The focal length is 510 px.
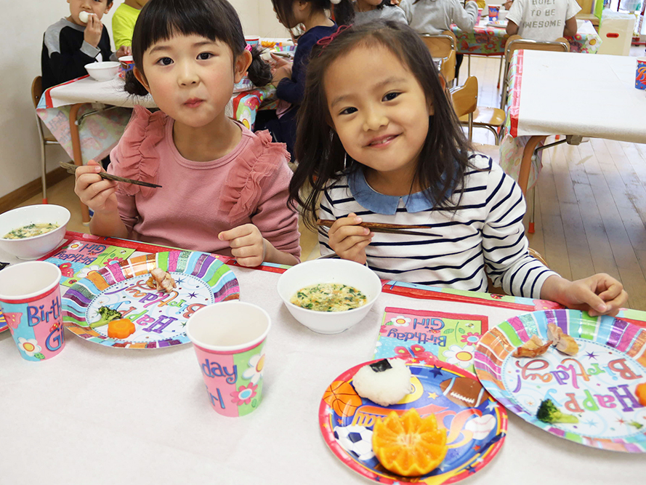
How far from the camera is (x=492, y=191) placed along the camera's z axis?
1.14m

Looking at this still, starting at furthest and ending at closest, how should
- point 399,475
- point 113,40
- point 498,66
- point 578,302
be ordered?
point 498,66 > point 113,40 > point 578,302 > point 399,475

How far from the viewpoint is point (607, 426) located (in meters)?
0.66

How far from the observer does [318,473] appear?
607mm

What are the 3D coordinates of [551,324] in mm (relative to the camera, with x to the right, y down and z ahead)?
(365, 131, 824)

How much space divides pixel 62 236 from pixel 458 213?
89 cm

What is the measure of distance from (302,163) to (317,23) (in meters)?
1.53

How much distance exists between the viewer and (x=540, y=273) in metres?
1.09

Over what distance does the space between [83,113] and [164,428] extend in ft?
8.44

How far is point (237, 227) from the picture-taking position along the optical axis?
1.05m

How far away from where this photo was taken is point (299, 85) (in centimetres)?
255

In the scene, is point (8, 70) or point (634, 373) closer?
point (634, 373)

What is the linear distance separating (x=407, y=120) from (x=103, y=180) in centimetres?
66

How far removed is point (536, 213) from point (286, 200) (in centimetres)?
234

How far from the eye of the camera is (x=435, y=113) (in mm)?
1100

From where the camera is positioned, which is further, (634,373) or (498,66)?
(498,66)

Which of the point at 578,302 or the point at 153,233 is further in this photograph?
the point at 153,233

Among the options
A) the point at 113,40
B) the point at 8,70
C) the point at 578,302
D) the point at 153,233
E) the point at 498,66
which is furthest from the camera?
the point at 498,66

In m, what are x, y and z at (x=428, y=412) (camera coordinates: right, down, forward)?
(0.14, 0.23, 0.69)

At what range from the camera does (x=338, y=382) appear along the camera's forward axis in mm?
721

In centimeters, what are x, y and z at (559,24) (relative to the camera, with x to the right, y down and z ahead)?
(195, -181, 428)

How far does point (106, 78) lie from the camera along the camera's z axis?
2.74 meters

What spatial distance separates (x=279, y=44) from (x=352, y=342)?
9.28 feet
